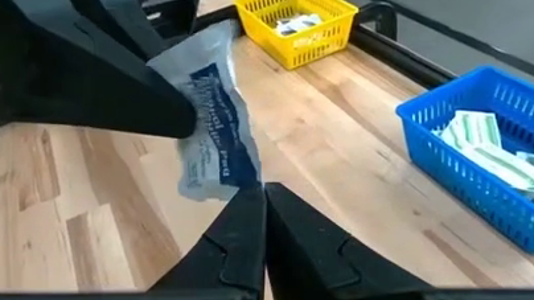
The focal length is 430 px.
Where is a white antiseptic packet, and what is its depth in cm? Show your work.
Position in the image: (217, 151)
Edge pixels: (191, 36), (216, 197)
Size in the image = sqrt((216 - 191)^2 + (197 - 36)^2) = 163 px
Actual size: about 5.0 cm
Depth = focal length * actual size / size in the image = 430 * 5.0 / 163 = 13.2 cm
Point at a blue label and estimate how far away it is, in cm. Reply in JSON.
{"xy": [214, 106], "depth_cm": 12.7}
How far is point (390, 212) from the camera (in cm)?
36.2
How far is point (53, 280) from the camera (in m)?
0.365
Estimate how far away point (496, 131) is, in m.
0.370
